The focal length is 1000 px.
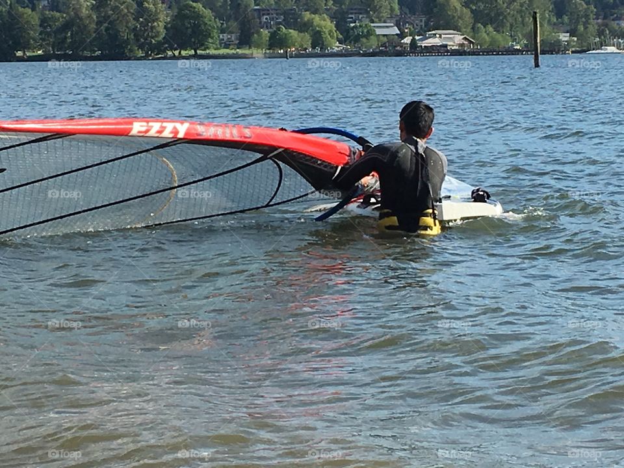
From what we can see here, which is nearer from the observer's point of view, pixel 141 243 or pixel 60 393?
pixel 60 393

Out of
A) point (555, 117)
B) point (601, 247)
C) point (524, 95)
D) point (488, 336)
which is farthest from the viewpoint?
point (524, 95)

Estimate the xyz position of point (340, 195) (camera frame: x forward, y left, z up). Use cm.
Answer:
(1074, -30, 41)

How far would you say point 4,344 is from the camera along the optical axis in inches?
248

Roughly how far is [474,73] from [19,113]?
39.5 metres

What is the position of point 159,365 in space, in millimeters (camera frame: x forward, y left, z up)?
(5867, 896, -774)

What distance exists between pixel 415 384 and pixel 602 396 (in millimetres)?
1018

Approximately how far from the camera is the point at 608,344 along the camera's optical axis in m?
6.16

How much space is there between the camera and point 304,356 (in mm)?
6090

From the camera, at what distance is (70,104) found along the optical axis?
107ft

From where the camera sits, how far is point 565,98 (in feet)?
112

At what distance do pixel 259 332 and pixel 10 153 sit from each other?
3406mm

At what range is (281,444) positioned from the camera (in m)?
4.77

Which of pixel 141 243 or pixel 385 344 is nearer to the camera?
pixel 385 344

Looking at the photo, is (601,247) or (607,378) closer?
(607,378)

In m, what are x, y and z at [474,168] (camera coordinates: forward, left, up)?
(15.23, -2.49, 1.00)

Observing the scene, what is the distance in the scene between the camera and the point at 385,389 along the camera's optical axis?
18.2 feet

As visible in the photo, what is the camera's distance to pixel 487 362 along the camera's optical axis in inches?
234

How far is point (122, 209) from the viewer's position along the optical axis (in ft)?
32.8

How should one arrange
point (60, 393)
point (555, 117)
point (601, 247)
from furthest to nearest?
point (555, 117)
point (601, 247)
point (60, 393)

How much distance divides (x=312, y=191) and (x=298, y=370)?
16.6 ft

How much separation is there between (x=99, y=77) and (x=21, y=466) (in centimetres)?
5836

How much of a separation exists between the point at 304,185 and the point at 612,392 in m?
5.67
